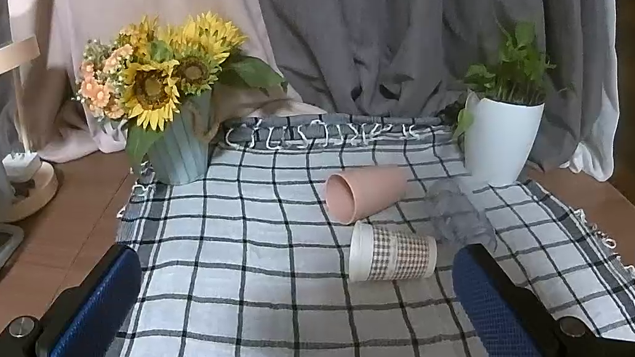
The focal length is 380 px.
### The pink cup at pixel (357, 193): how long? In millimeters, please. A rough figure will do.
123 millimetres

### Camera distance of the pink cup at pixel (357, 193)? In millimeters, please. A rough figure will do.
490 millimetres

### Guess how far the white potted plant at pixel (497, 124) is from the lens. In millimeters, please. A rough figure will do.
538 millimetres

### What's the grasp width for the pink cup at pixel (357, 193)? In millimeters, please. A rough figure will do.
67 millimetres

